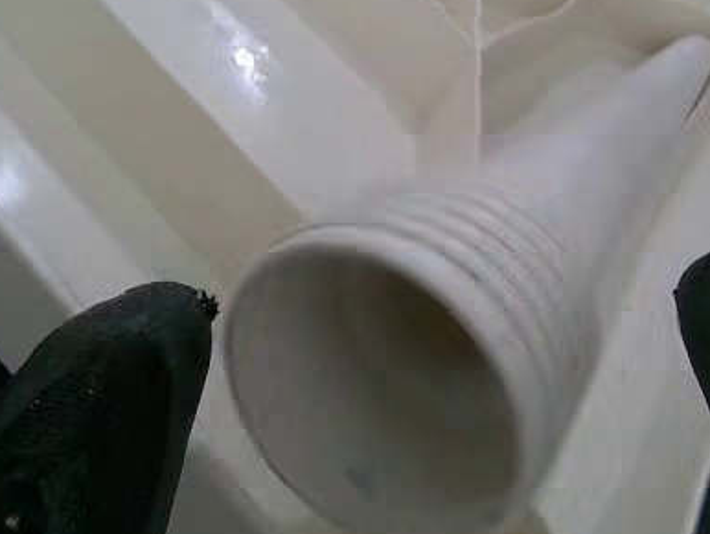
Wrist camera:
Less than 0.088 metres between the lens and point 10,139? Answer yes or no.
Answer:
no
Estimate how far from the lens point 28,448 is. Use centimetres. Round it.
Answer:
around 7 centimetres
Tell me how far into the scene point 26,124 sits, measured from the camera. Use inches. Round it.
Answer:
around 5 inches
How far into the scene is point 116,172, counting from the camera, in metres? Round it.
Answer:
around 0.14 metres
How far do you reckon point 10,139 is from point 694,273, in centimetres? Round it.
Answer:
around 11 centimetres
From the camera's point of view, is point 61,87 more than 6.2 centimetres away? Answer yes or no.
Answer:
yes
